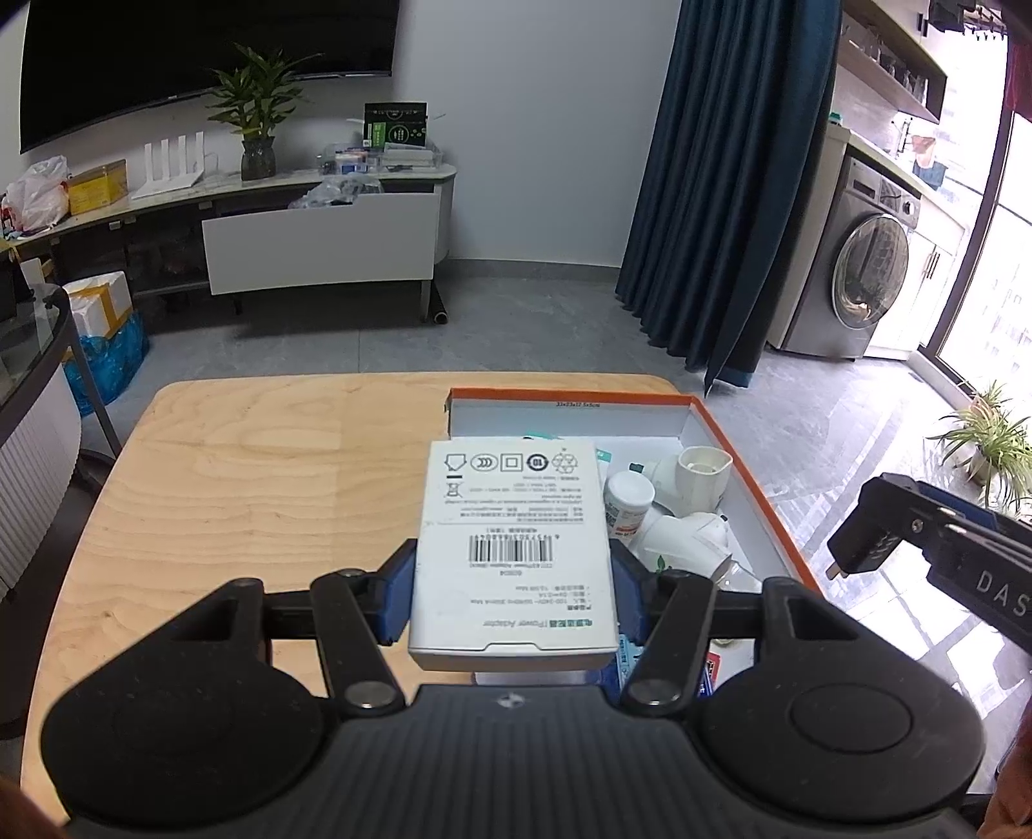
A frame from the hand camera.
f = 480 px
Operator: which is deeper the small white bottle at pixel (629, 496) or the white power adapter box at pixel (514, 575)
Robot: The small white bottle is farther.
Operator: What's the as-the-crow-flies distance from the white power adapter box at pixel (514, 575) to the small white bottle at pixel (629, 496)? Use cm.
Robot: About 19 centimetres.
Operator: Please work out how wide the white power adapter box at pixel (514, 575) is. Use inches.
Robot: Maybe 2 inches.
